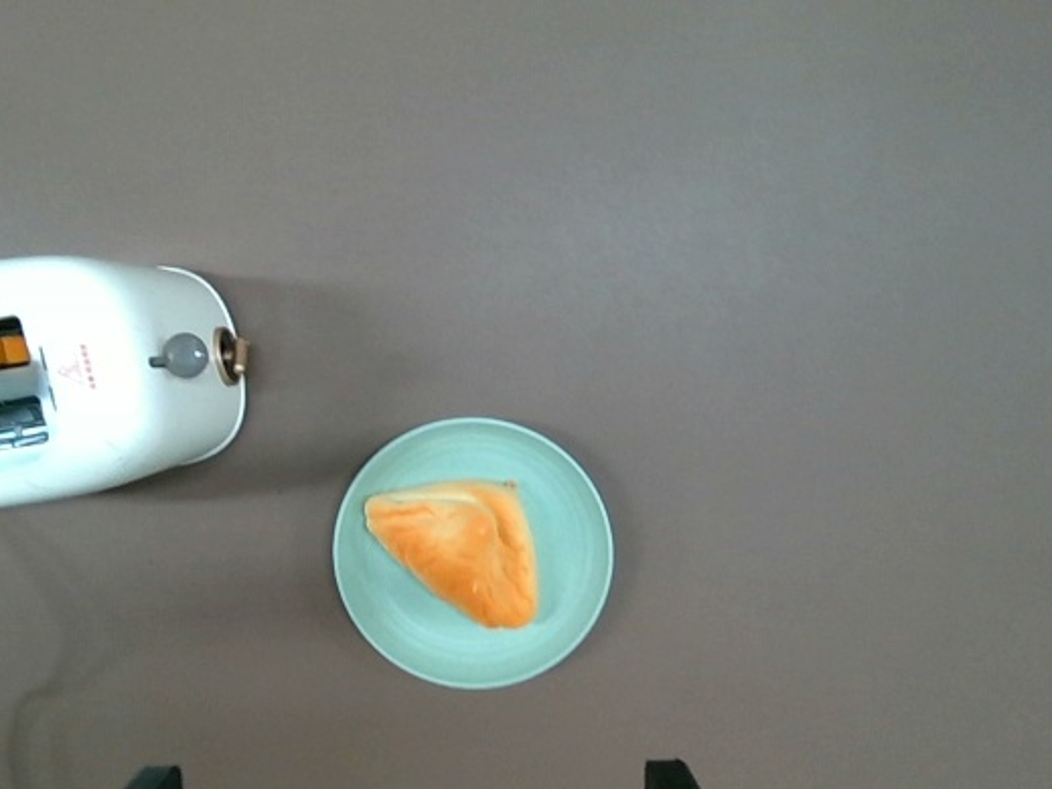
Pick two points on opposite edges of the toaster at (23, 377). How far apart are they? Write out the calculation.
Actual size ~ 12.8 cm
Endpoints: (9, 261), (40, 502)
Apparent size = sqrt((40 - 9)**2 + (502 - 261)**2) = 243 px
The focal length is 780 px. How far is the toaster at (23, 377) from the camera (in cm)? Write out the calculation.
Depth = focal length * actual size / apparent size = 780 * 12.8 / 243 = 41.1 cm
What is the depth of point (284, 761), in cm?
61.9
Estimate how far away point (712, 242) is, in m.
0.532
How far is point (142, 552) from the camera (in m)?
0.593
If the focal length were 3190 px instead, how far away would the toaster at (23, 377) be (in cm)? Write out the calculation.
Depth = focal length * actual size / apparent size = 3190 * 12.8 / 243 = 168.0 cm
